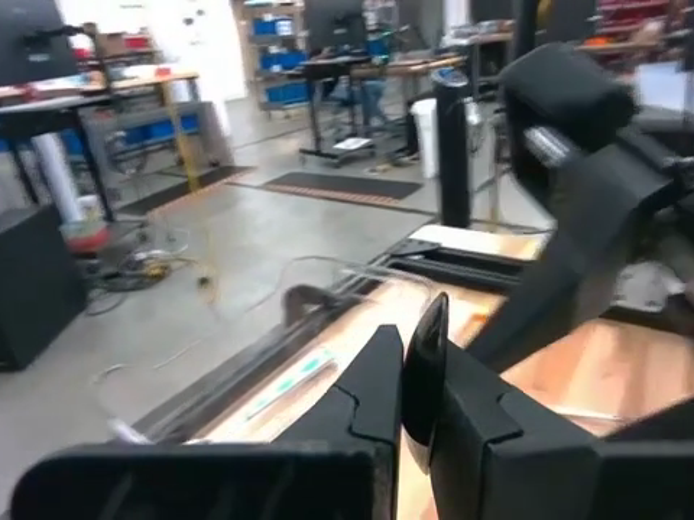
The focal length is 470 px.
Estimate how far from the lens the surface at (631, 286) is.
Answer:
Around 0.528 m.
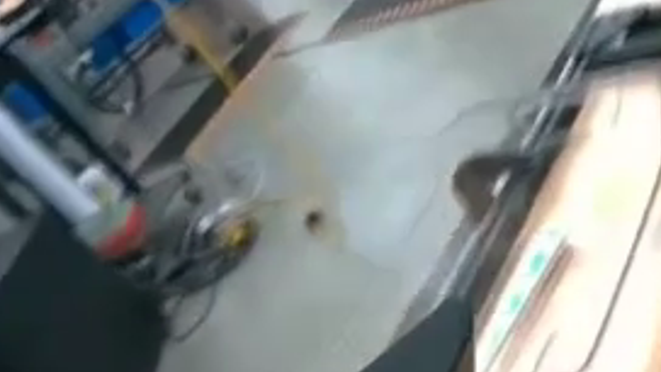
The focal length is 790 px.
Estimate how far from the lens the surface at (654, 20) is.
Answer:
Around 0.657 m.
